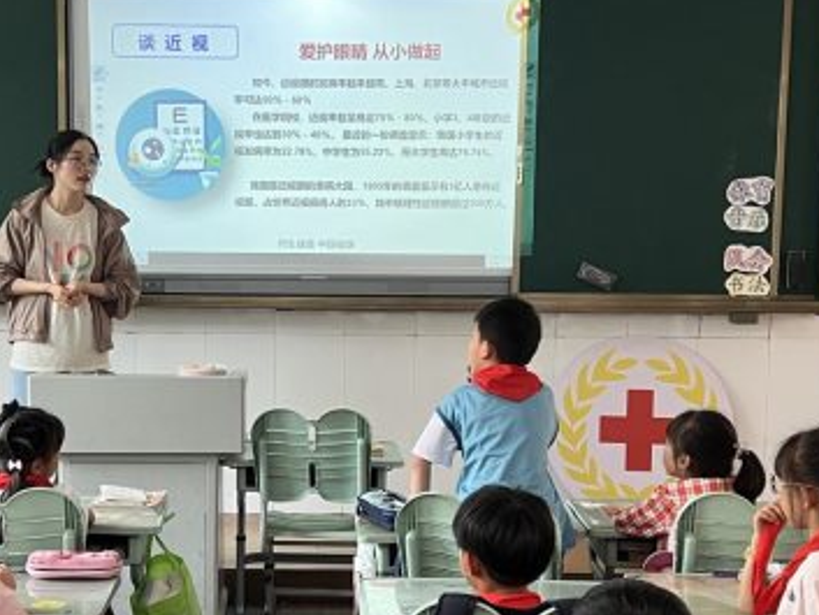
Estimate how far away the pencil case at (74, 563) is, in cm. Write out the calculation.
Edges: (25, 564), (122, 564)
True span ≈ 22.4 cm
Apparent span = 122 - 25 = 97 px
Focal length ≈ 1410 px
Depth = focal length × true span / apparent span = 1410 × 22.4 / 97 = 325.6 cm
